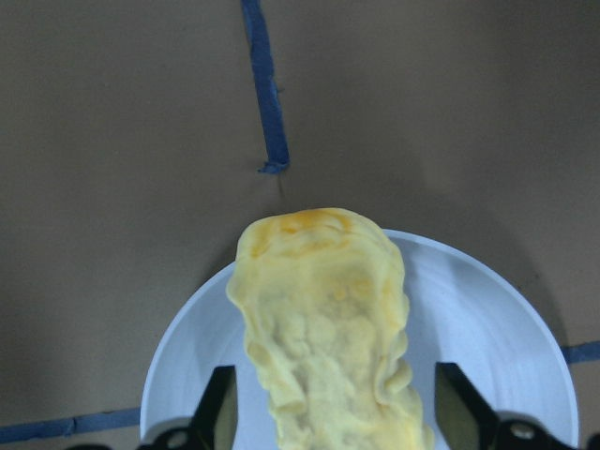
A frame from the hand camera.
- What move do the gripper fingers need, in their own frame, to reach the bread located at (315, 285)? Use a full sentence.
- For the tool tip to get to the bread, move it 7 millimetres left, 35 millimetres up and 5 millimetres forward.
